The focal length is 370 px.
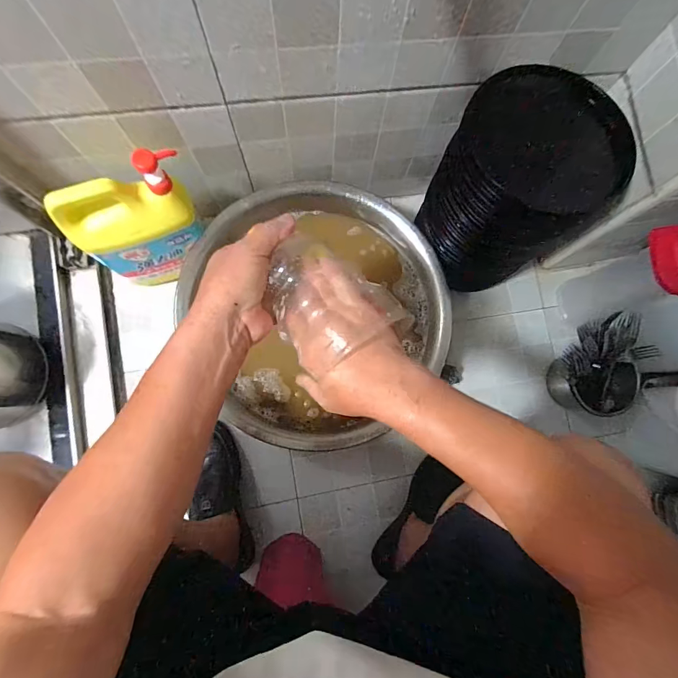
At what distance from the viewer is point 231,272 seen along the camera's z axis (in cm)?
33.5

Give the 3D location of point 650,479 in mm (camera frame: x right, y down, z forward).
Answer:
(638, 290, 715)

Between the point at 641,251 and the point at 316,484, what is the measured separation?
2.482 ft

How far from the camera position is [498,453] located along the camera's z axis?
0.935 feet

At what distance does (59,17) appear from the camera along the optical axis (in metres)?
0.413

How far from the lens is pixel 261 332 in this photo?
1.185 ft

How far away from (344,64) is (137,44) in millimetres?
236

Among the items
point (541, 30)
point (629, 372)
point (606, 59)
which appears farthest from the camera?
point (629, 372)

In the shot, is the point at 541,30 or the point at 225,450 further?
the point at 225,450

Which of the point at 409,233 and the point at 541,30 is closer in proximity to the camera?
the point at 541,30

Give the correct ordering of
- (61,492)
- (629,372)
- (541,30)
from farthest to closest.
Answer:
(629,372) → (541,30) → (61,492)

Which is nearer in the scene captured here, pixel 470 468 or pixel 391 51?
pixel 470 468

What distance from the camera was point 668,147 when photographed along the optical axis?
0.520 meters

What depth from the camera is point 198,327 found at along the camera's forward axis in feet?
1.060

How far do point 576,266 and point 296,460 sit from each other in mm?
694

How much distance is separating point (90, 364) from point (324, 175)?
562 mm

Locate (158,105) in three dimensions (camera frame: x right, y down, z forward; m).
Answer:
(-0.232, -0.300, 0.521)

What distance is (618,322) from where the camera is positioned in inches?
26.25

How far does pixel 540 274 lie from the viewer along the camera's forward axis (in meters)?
0.823

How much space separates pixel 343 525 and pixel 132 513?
0.543m

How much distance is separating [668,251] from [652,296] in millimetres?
151

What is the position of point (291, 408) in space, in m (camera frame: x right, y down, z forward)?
(-0.083, 0.127, 0.662)

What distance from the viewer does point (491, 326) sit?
0.822 metres
